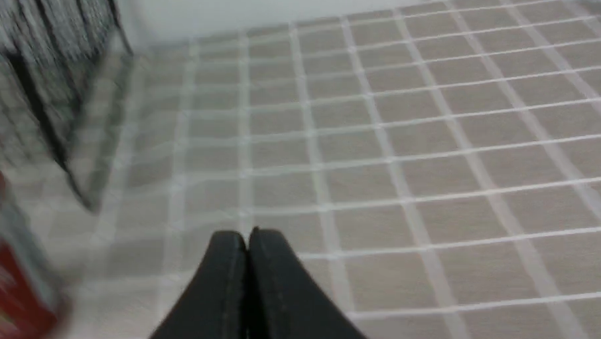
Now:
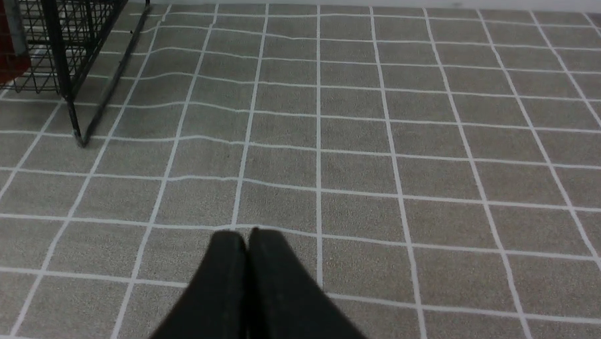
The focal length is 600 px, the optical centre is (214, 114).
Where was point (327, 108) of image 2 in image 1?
[318, 124]
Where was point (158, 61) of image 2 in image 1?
[144, 106]
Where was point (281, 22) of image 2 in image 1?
[258, 46]
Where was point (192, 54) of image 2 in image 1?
[177, 91]
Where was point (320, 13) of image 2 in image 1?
[294, 30]
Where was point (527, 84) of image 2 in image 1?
[510, 65]
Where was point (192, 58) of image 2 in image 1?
[177, 97]
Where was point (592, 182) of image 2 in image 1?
[590, 152]
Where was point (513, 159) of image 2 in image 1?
[509, 143]
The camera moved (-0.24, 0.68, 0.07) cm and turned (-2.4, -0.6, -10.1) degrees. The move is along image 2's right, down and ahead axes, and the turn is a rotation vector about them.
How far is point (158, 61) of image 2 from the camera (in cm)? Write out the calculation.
Match in image 1: (144, 106)
Lens distortion: small
Corrected for the turn = (144, 106) rotated by (2.4, 0.6, 10.1) degrees = (155, 69)
Parallax in y = 69 - 61 = 8 px, too small to triangulate
Estimated depth ≈ 49.0 cm
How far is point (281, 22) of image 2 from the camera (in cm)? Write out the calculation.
Match in image 1: (258, 46)
Lens distortion: small
Corrected for the turn = (258, 46) rotated by (2.4, 0.6, 10.1) degrees = (278, 30)
Parallax in y = 30 - 22 = 8 px, too small to triangulate
Estimated depth ≈ 54.5 cm
